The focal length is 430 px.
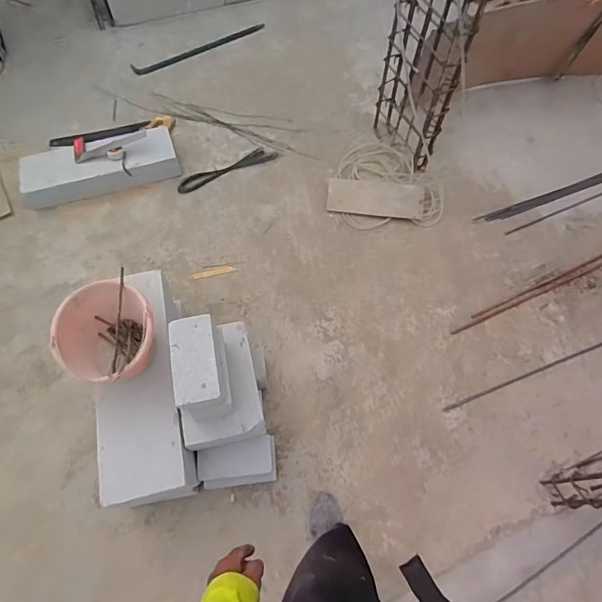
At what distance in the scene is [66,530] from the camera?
49.59 inches

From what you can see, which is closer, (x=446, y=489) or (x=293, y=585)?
(x=293, y=585)

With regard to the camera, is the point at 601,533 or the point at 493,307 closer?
the point at 601,533

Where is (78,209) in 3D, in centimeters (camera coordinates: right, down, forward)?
(-93.6, -38.3, 180.1)

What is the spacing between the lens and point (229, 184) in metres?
1.880

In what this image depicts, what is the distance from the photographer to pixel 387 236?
1.715 meters

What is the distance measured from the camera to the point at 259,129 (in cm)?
204.6

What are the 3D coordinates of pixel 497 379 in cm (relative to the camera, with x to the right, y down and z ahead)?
(65.9, 26.2, 143.8)

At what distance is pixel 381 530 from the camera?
1249 millimetres

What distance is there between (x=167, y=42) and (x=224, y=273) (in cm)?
147.2

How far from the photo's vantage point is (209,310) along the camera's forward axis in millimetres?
1592

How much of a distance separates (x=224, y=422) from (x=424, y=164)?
4.497 ft

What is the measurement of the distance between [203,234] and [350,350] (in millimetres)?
762

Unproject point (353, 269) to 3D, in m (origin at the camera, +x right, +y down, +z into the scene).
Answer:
(0.204, -0.122, 1.660)

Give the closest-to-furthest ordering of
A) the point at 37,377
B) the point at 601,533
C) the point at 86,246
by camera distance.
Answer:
the point at 601,533, the point at 37,377, the point at 86,246

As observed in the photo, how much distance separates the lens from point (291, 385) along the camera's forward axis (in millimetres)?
1439

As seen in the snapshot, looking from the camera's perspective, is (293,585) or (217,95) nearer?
(293,585)

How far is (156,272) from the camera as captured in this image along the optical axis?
126.1 cm

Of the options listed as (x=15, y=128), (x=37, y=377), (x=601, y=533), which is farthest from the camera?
(x=15, y=128)

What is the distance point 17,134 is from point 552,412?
2463 millimetres

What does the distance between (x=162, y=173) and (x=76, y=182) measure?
1.159ft

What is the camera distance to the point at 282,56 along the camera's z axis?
2.205 m

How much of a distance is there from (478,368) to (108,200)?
5.267 feet
